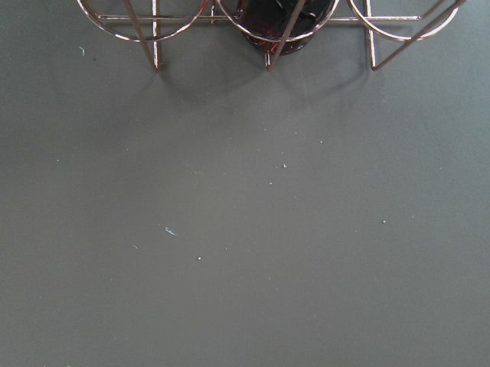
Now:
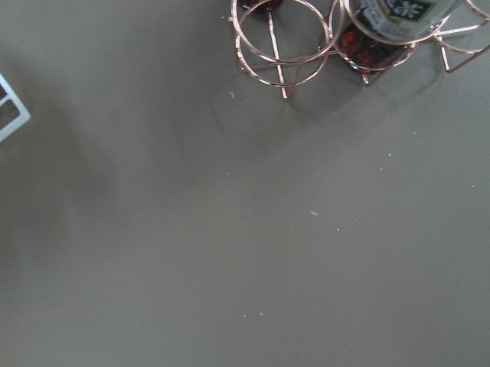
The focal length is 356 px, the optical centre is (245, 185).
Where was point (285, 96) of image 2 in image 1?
[156, 65]
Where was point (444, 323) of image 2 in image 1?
out of view
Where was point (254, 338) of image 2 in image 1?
out of view
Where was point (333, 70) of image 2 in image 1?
[228, 43]
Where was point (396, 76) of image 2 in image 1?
[310, 64]
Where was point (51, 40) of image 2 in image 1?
out of view
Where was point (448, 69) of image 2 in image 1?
[374, 66]
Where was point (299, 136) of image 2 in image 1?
[168, 123]
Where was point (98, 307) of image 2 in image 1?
out of view
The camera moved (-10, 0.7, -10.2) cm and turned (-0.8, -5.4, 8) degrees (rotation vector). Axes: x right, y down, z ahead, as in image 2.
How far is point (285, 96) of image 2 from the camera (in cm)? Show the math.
In image 1: (156, 65)
Lens distortion: small
With the camera's turn undone = (156, 65) rotated by (0.8, 5.4, -8) degrees = (175, 73)
Shift in x = 175 - 285 = -110 px
Pixels from centre = 175 - 245 = -70 px
Depth = (focal length × move right - pixels from centre × move ahead) / shift = (356 × (-10) - (-70) × (-10.2)) / (-110) = (-3560 - 714) / (-110) = -4274 / (-110) = 38.9 cm
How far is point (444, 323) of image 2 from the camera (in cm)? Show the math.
In image 1: out of view, so can't triangulate
Depth ≈ 37.8 cm
